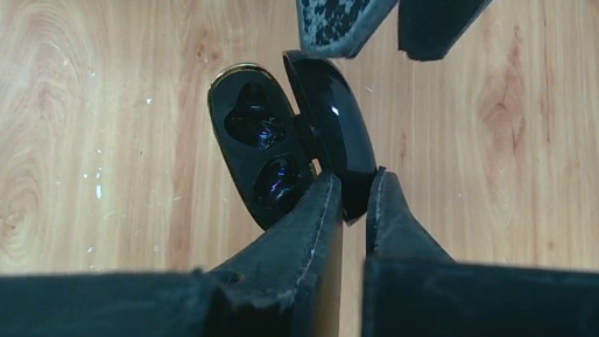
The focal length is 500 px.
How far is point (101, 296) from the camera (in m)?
0.033
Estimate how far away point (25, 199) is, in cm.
31.7
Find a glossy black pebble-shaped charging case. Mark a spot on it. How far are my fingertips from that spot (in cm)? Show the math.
Where the fingertips would meet: pixel (350, 187), depth ≈ 14.9 cm
Glossy black pebble-shaped charging case: pixel (274, 140), depth ≈ 14.1 cm
Forward = object depth − fingertip depth = 14.1 − 14.9 = -0.8 cm
Right of the fingertips ≈ -2.1 cm
Down from the fingertips ≈ -1.4 cm
Distance = √(forward² + right² + down²) = √((-0.8)² + (-2.1)² + (-1.4)²) = 2.6 cm
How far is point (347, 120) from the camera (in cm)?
13.5
